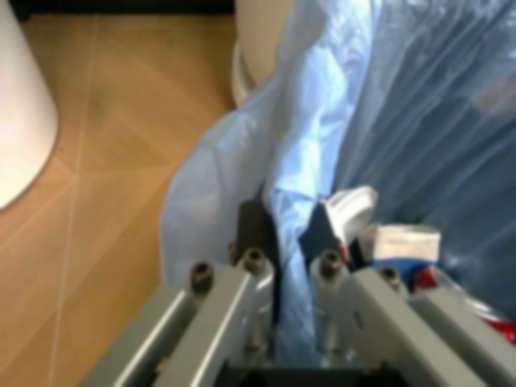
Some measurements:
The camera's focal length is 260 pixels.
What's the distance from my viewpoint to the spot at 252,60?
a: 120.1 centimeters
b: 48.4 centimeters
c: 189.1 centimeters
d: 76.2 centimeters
b

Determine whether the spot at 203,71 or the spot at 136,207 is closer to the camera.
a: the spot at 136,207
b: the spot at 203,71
a

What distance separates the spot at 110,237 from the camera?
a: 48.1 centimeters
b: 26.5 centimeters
a

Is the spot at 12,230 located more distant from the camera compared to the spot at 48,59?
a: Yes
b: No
b

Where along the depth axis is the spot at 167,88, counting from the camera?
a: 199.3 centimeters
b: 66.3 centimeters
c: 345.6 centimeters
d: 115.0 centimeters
b

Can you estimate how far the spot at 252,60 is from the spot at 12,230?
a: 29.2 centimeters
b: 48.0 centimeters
b

